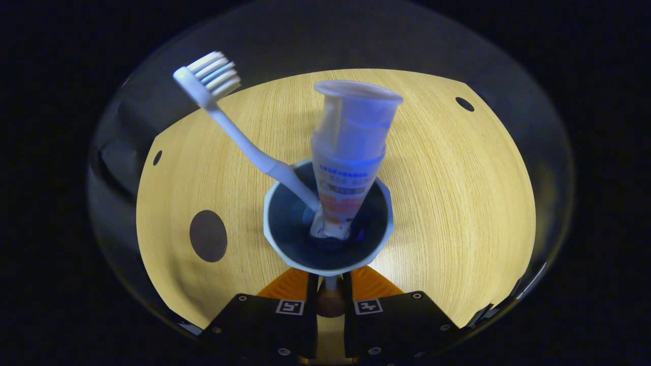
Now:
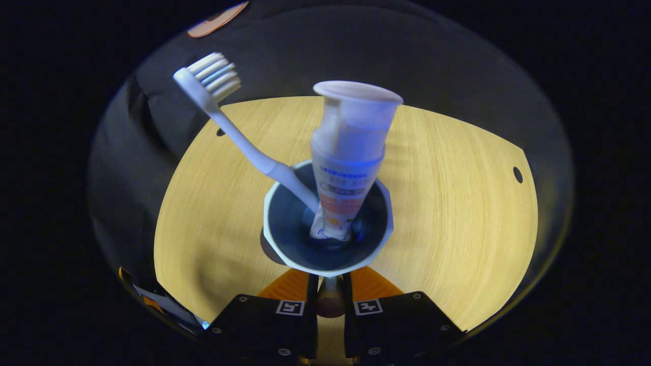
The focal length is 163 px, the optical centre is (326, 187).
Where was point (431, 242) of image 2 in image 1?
[429, 192]
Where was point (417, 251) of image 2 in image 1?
[421, 203]
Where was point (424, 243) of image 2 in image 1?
[424, 194]
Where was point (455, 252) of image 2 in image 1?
[455, 196]
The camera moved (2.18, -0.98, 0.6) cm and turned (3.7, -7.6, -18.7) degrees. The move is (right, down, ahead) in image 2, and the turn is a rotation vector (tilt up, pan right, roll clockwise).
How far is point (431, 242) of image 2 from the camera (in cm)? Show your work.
Match in image 1: (429, 192)
Lens distortion: too large to triangulate
Depth by eye ≈ 16.2 cm
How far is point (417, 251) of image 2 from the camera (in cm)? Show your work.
Match in image 1: (421, 203)
Lens distortion: too large to triangulate
Depth by eye ≈ 16.1 cm
